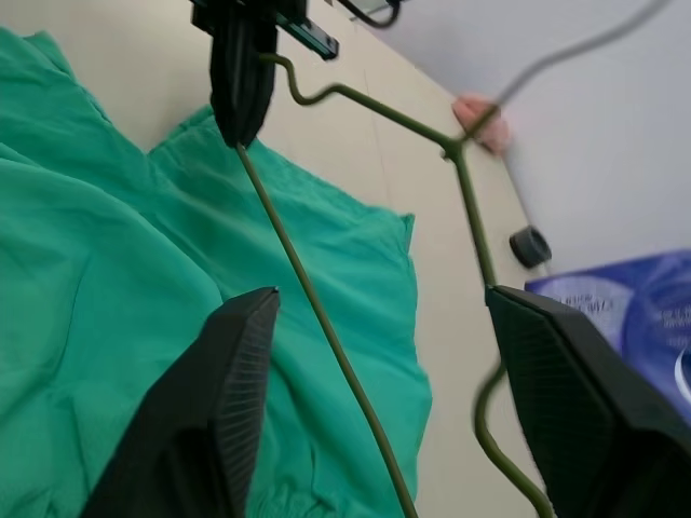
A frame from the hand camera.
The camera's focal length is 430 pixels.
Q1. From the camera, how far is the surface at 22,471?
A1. 16.1cm

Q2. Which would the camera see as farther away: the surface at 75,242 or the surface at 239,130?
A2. the surface at 239,130

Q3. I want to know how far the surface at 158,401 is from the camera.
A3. 6.3cm

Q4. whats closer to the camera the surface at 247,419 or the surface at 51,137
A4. the surface at 247,419

